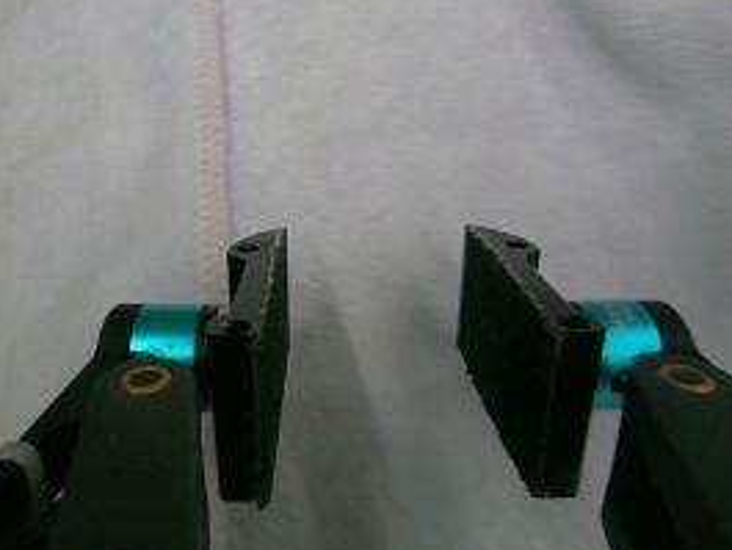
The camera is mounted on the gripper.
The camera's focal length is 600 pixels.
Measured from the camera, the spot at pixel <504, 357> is 9.0 cm away.
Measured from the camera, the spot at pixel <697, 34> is 14.3 cm away.
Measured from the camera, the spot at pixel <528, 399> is 8.2 cm away.
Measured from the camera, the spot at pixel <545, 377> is 7.7 cm away.
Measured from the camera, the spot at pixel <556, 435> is 7.8 cm away.
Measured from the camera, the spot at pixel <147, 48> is 15.3 cm away.
